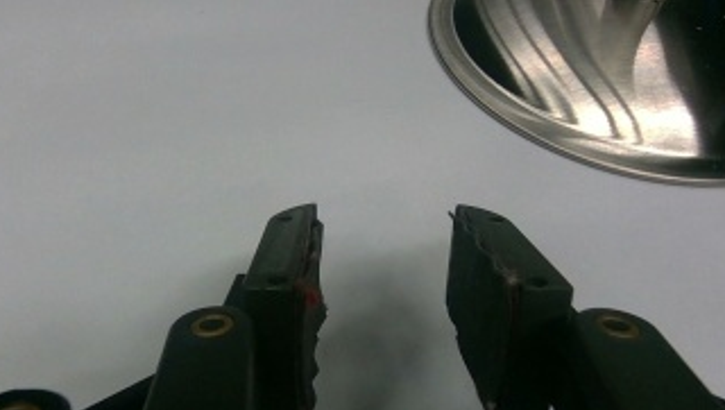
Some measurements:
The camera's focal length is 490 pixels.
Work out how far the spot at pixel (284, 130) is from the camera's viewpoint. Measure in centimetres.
15.7 centimetres

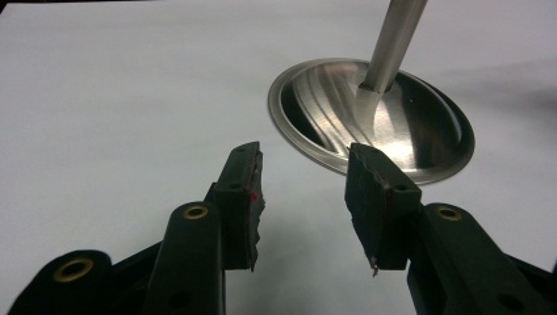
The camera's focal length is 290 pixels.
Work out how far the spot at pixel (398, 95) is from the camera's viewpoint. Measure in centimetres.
21.5 centimetres

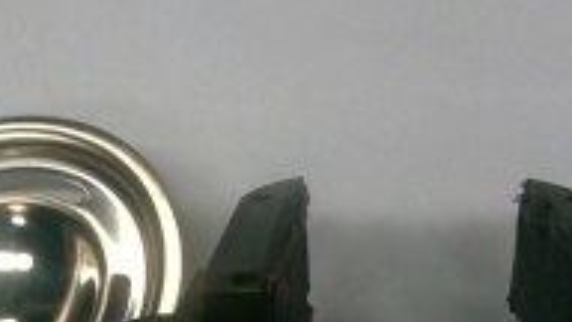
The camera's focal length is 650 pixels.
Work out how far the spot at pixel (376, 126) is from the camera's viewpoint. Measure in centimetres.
14.9 centimetres

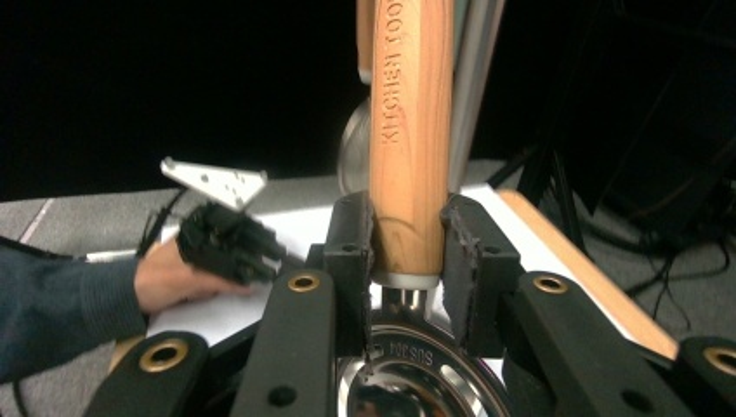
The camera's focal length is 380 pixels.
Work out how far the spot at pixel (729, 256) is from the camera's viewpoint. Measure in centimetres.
149.4 centimetres

